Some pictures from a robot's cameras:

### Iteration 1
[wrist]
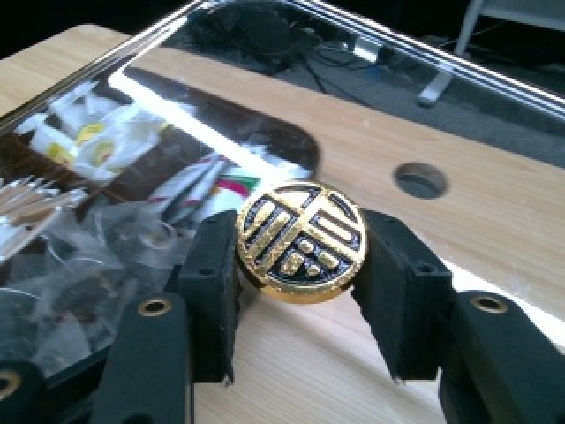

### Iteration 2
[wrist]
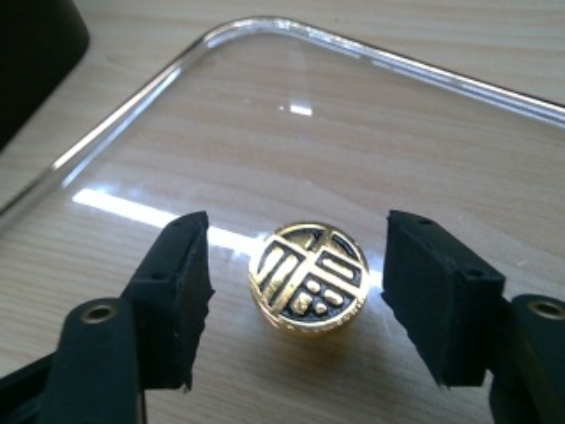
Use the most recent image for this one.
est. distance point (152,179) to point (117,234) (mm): 29
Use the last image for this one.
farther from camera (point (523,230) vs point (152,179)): point (152,179)
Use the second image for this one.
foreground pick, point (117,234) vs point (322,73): point (117,234)
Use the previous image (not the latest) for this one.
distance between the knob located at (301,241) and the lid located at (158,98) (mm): 305
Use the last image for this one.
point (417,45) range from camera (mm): 199
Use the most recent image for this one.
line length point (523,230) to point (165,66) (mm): 185
